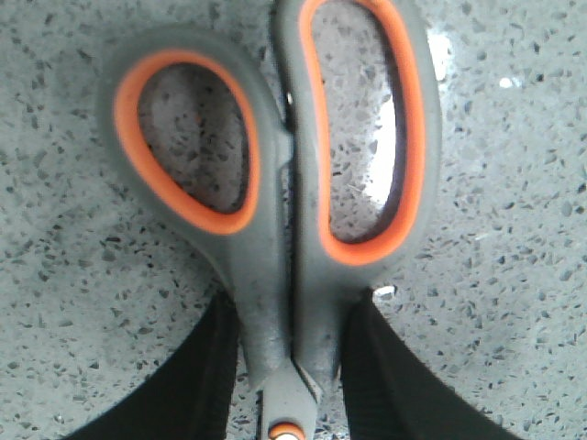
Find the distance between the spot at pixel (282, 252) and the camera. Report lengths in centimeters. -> Approximately 11.5 cm
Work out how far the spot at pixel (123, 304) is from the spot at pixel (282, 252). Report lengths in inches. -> Approximately 1.9 in
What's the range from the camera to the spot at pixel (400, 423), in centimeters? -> Approximately 6.7 cm
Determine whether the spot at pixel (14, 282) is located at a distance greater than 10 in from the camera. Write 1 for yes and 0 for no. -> 0
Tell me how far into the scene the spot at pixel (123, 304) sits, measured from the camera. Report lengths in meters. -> Approximately 0.125 m
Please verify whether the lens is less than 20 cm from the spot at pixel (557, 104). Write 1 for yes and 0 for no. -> 1
